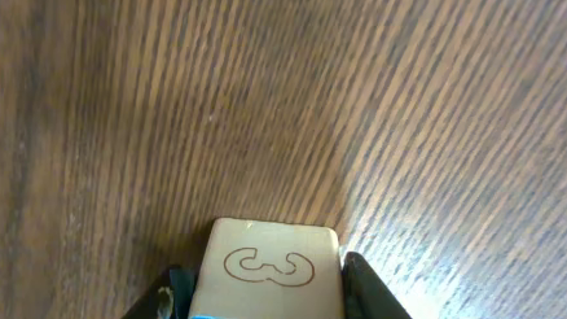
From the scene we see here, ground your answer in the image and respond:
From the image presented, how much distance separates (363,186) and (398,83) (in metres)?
0.024

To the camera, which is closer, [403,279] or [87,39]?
[87,39]

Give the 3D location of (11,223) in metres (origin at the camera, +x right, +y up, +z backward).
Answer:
(-0.072, -0.017, -0.107)

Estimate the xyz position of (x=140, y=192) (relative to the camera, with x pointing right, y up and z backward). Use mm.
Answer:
(-35, -8, -100)

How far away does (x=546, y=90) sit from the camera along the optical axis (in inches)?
3.29

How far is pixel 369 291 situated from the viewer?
0.254ft

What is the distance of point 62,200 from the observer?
102 mm

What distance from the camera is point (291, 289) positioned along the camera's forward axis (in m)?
0.085

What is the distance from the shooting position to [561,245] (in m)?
0.101

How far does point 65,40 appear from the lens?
82 mm

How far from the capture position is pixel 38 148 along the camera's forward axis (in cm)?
9.5

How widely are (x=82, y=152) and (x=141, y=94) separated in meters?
0.022

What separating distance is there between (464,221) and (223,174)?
0.056 m

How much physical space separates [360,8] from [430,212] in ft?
0.160

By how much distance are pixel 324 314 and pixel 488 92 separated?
0.053 meters

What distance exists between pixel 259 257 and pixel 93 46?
56 mm

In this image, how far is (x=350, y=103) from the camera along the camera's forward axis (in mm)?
86

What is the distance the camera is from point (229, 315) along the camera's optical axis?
3.07 inches

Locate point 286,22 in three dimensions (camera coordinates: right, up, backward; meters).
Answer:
(0.001, 0.026, -0.079)

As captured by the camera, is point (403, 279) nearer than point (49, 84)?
No
